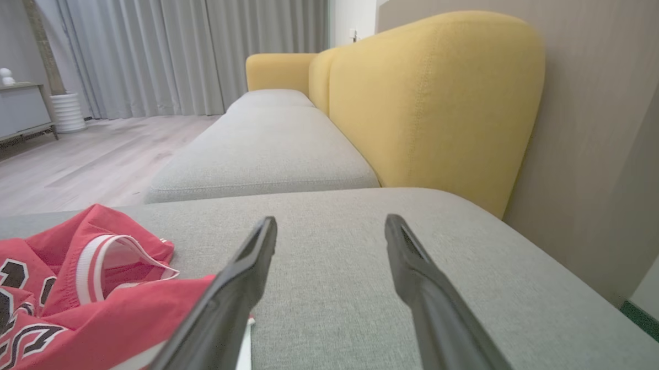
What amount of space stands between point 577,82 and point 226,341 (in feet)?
2.407

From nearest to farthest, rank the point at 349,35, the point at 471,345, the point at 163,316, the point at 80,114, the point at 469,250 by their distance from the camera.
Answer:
the point at 471,345
the point at 163,316
the point at 469,250
the point at 349,35
the point at 80,114

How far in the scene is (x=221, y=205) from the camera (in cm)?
42.1

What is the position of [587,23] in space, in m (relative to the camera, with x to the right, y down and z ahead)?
(0.486, -0.306, 0.504)

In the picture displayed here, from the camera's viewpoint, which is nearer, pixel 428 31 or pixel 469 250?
pixel 469 250

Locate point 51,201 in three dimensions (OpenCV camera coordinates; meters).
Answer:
(-1.368, 0.080, 1.266)

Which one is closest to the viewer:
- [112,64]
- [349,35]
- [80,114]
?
[349,35]

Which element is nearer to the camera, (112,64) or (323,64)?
(323,64)

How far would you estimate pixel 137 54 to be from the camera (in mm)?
3189

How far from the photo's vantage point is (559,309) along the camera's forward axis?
0.800 ft

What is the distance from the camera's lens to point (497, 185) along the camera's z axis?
2.144 feet

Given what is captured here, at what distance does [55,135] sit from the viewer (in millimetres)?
2413

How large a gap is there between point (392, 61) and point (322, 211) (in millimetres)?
458

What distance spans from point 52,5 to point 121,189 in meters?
2.981

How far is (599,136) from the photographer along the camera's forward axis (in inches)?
19.41

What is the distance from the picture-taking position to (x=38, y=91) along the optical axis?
2.236 meters

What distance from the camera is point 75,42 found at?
9.953 feet

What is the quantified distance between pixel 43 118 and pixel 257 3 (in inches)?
96.01

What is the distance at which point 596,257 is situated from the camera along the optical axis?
0.508 m

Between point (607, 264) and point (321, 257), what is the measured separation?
0.587 m

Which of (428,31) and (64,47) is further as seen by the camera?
(64,47)

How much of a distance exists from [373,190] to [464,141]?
25.0 centimetres

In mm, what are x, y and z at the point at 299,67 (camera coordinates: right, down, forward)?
(-288, -1135, 2690)
